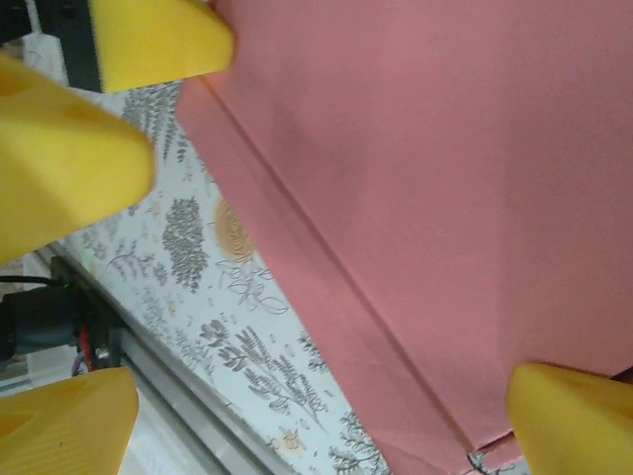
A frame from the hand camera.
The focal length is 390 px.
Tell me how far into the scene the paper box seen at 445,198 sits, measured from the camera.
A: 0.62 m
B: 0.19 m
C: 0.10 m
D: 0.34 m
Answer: C
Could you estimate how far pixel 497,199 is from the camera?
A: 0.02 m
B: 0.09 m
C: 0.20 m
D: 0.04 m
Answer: B
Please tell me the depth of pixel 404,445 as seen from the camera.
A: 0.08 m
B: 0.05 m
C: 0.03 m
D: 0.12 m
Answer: D
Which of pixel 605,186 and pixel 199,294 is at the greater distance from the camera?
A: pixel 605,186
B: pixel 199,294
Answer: B
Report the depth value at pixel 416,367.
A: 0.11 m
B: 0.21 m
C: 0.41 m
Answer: A
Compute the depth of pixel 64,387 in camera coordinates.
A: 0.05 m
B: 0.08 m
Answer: B
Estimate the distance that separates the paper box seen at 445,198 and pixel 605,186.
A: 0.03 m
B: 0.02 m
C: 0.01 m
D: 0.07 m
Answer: A
